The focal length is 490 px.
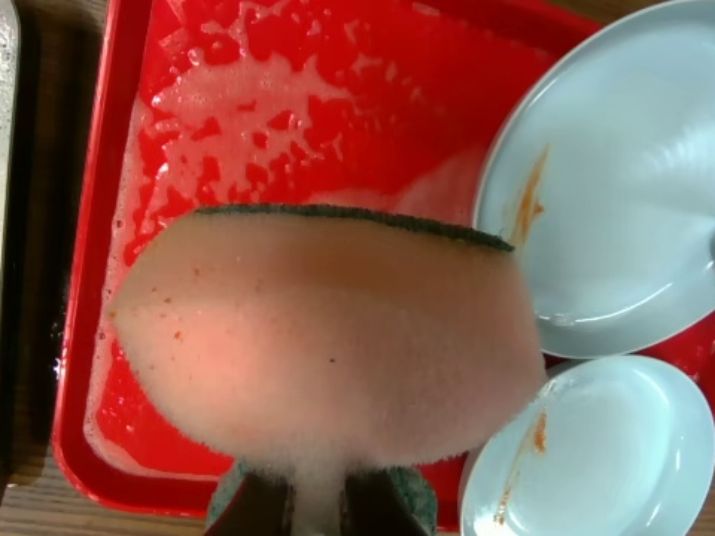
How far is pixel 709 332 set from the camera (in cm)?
33.4

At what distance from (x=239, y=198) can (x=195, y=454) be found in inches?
5.87

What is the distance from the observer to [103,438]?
25.0 cm

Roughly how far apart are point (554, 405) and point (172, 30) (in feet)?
0.974

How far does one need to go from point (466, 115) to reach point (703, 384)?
0.260 metres

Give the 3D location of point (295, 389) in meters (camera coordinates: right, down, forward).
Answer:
(-0.009, 0.018, 0.071)

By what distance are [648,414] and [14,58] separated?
1.340 feet

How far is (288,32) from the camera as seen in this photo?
208mm

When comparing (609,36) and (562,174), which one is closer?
(609,36)

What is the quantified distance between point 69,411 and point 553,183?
0.899ft

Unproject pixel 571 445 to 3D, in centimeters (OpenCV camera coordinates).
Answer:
(14.0, 11.7, 32.7)

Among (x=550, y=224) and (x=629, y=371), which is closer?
(x=550, y=224)

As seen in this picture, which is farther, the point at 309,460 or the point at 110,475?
the point at 110,475

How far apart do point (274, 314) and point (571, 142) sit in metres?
0.228

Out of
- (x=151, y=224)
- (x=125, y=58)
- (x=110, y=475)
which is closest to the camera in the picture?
(x=125, y=58)

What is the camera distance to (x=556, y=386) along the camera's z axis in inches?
11.90

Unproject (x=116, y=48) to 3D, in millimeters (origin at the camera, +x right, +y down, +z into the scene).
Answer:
(-96, -87, 185)

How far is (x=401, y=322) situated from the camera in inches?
2.88

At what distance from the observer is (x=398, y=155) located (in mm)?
240

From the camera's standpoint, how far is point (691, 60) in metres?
0.241

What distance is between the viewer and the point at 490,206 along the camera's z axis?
0.251 meters

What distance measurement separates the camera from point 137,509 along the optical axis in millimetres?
257

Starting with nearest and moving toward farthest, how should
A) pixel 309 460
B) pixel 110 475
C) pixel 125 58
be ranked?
1. pixel 309 460
2. pixel 125 58
3. pixel 110 475
